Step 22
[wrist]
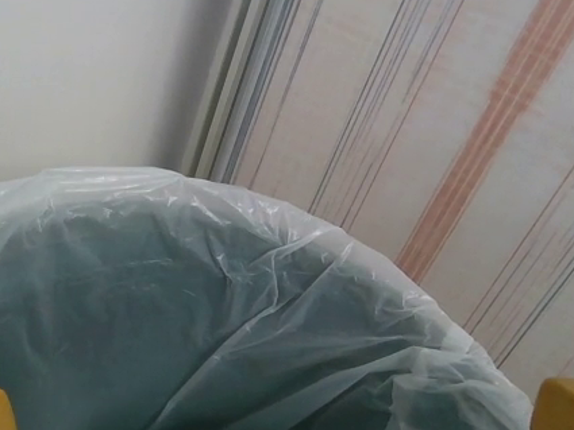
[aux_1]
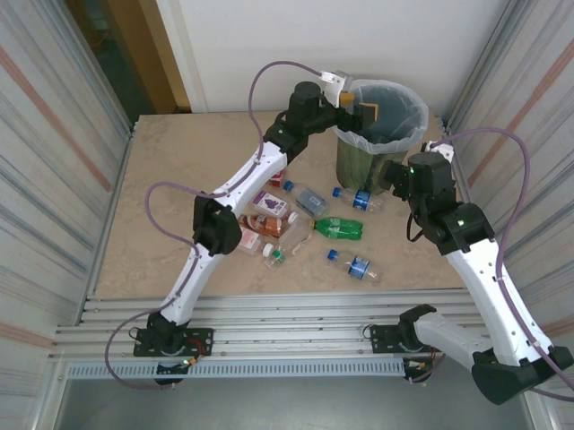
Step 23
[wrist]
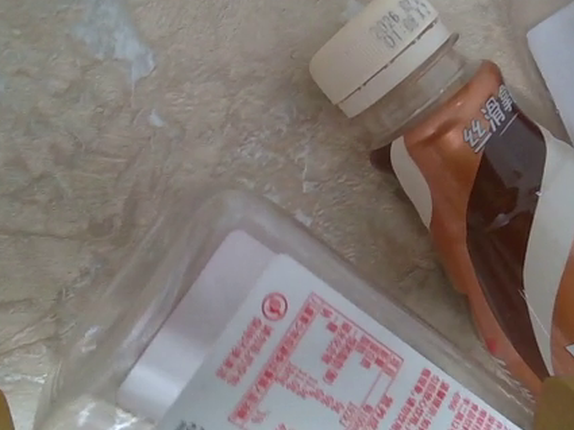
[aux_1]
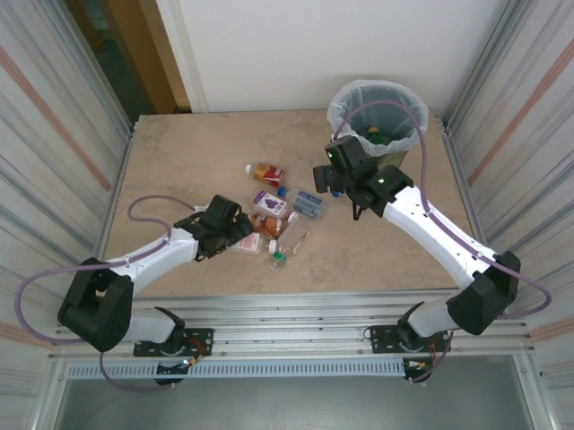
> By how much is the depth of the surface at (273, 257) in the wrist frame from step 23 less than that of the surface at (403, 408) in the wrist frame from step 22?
14.4 centimetres
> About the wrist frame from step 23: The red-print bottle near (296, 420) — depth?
around 9.8 centimetres
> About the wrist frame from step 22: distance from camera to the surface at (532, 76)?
around 44.2 centimetres
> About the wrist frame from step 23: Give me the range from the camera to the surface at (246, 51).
around 13.7 centimetres
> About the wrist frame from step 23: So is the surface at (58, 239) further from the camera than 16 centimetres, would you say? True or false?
false
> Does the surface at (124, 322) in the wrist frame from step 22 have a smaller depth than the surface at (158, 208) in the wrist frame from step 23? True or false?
false
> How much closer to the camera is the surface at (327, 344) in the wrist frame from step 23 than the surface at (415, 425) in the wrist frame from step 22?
13.5 centimetres
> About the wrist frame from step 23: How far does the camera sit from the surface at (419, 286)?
around 16.1 centimetres
